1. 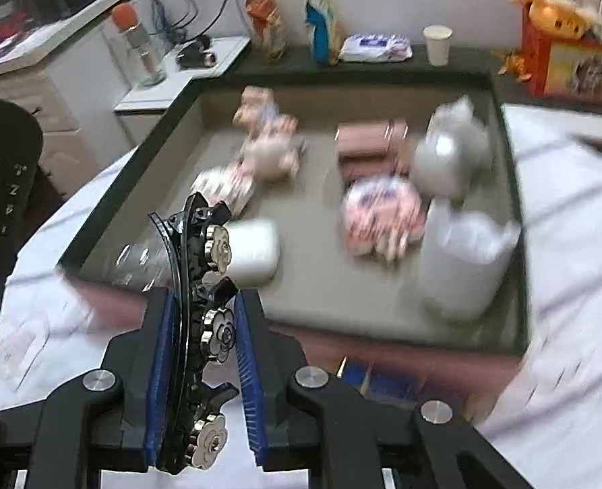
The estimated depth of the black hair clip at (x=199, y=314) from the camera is 11 centimetres.
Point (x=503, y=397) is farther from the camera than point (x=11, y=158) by 7 centimetres.
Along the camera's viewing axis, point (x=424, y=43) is 106 centimetres out.
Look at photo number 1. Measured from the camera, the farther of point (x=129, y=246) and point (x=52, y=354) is point (x=129, y=246).
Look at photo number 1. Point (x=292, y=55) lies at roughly 113 centimetres from the camera.
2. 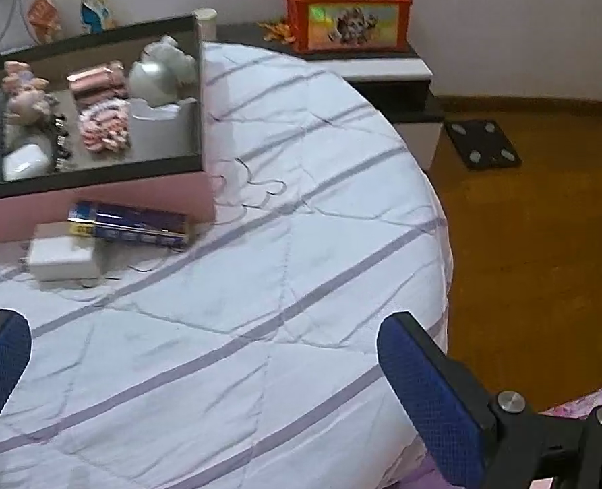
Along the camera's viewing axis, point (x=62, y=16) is 100 centimetres out.
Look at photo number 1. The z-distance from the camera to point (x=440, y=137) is 27 centimetres.
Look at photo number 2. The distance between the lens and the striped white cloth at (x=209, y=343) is 23 centimetres.
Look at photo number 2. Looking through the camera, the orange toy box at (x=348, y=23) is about 98 centimetres away.
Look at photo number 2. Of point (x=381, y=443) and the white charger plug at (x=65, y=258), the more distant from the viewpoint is the white charger plug at (x=65, y=258).
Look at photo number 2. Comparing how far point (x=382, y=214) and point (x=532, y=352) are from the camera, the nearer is point (x=382, y=214).
